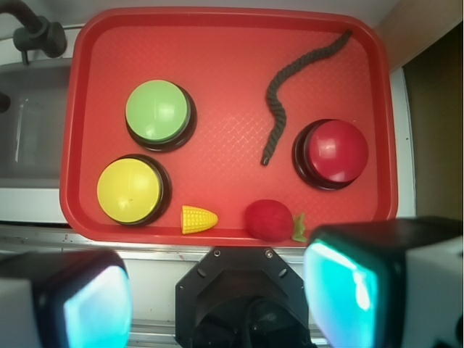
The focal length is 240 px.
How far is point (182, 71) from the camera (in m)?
0.30
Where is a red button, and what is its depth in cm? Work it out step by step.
Position in the image: (337, 150)
Edge pixels: (329, 180), (346, 122)
Span in pixels = √((346 − 329)² + (180 − 122)²) = 60 px
True span ≈ 7.0 cm
Depth = focal length × true span / span in pixels = 240 × 7.0 / 60 = 28.0 cm
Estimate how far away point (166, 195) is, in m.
0.27
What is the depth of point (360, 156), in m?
0.26
